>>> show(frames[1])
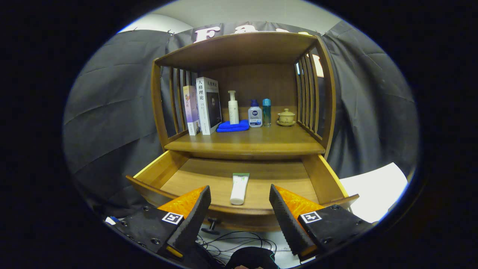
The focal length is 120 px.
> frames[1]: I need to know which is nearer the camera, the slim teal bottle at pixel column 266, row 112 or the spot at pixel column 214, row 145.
the spot at pixel column 214, row 145
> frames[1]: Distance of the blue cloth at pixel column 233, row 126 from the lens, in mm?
493 millimeters
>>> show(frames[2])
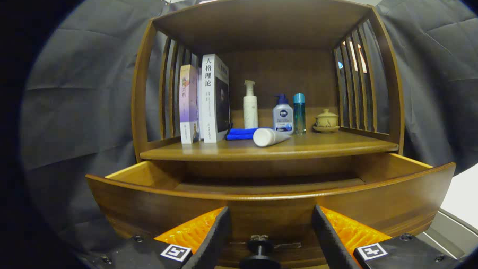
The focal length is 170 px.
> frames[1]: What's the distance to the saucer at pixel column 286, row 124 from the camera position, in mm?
507 millimeters
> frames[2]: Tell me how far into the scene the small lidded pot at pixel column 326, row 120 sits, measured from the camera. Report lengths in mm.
472 millimeters
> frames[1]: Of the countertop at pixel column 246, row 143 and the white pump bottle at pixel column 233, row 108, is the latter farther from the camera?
yes
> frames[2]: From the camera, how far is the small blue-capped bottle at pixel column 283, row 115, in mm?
489 millimeters
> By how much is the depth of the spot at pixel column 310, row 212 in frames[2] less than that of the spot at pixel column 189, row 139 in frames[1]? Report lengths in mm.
303 millimeters
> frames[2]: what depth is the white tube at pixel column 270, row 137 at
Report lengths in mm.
319 millimeters
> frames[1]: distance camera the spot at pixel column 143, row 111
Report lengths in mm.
684 millimeters
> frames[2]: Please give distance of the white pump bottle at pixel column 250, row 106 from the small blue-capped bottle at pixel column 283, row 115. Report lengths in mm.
102 millimeters
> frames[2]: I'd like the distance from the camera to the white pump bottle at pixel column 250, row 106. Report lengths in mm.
510 millimeters
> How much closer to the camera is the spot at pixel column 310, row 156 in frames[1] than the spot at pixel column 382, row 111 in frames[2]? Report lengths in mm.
486 millimeters
